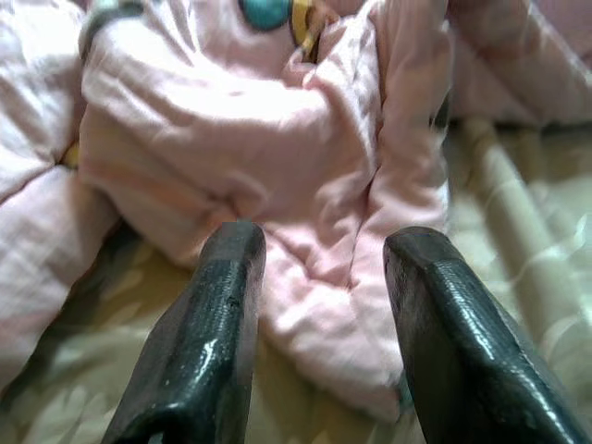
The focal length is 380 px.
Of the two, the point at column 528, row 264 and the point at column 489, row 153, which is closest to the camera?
Looking at the point at column 528, row 264 and the point at column 489, row 153, the camera sits closer to the point at column 528, row 264.
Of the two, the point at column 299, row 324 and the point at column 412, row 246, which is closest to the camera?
Looking at the point at column 299, row 324 and the point at column 412, row 246, the camera sits closer to the point at column 412, row 246.
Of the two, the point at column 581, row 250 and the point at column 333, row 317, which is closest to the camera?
Looking at the point at column 581, row 250 and the point at column 333, row 317, the camera sits closer to the point at column 333, row 317.
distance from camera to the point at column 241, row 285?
Looking through the camera, the point at column 241, row 285 is about 2.6 inches away.
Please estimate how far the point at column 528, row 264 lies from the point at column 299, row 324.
The point at column 299, row 324 lies at a distance from the point at column 528, row 264 of about 5.7 inches.
